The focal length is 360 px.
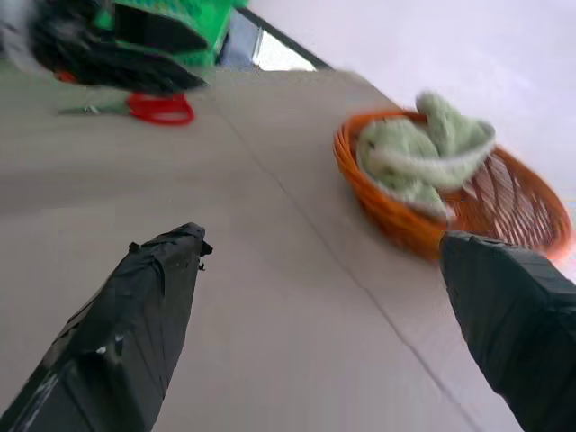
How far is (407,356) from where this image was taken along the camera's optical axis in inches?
11.55

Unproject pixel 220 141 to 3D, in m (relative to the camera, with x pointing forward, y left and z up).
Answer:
(0.442, 0.080, 0.094)

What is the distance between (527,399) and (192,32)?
307 millimetres

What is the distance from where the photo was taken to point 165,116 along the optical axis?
44.3 cm

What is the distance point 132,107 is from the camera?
0.435m

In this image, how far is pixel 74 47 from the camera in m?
0.229

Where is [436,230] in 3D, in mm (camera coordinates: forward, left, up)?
(307, -132, -12)

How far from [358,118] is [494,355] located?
0.393m

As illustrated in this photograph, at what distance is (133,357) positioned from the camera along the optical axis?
0.197ft

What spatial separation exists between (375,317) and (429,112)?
281 mm

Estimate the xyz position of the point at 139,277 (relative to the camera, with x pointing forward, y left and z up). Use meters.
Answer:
(0.066, 0.027, -0.011)

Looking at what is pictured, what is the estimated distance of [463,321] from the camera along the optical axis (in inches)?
3.46

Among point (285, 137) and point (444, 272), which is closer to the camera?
point (444, 272)

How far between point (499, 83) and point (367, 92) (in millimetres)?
228

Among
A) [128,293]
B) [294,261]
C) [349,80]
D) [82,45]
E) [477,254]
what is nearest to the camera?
[128,293]

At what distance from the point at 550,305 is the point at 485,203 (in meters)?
0.416

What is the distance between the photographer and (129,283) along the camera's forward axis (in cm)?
6.5

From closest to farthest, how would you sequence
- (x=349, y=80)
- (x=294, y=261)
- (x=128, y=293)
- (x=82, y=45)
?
1. (x=128, y=293)
2. (x=82, y=45)
3. (x=294, y=261)
4. (x=349, y=80)

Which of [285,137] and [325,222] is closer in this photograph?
[325,222]

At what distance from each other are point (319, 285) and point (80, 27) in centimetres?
26.9

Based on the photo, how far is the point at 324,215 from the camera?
394 mm

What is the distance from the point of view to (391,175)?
15.52 inches

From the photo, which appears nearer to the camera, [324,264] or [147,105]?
[324,264]
